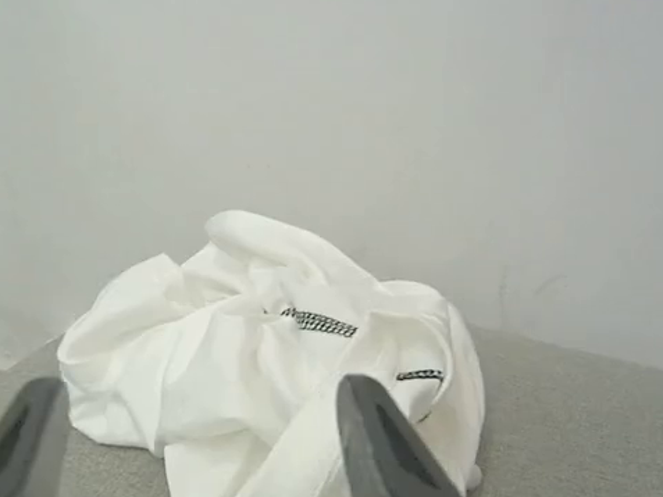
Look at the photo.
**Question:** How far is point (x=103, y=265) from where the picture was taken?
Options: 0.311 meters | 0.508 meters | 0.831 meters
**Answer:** 0.831 meters

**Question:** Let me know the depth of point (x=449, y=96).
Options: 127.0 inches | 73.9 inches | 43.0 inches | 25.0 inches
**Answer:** 25.0 inches

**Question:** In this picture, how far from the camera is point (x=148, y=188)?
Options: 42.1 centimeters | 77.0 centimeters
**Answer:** 77.0 centimeters

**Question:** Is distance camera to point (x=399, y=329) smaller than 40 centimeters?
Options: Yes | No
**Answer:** Yes

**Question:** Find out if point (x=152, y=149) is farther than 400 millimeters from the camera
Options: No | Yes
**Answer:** Yes

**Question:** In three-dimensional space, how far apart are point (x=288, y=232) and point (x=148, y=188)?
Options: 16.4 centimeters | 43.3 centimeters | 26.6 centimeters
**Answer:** 43.3 centimeters

